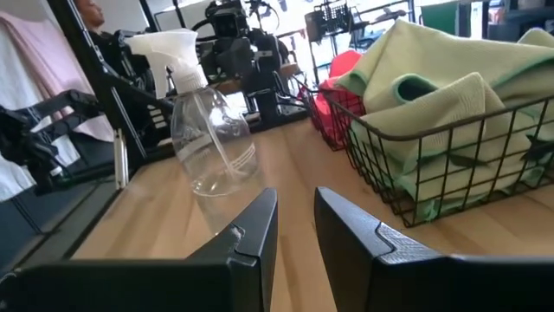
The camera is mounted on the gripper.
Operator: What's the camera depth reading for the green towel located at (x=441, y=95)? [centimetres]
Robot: 23.8
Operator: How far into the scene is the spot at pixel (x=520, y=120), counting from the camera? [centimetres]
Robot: 25.5
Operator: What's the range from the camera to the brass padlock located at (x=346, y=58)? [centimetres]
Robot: Brass padlock not found.
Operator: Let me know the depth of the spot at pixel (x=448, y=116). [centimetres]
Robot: 23.8
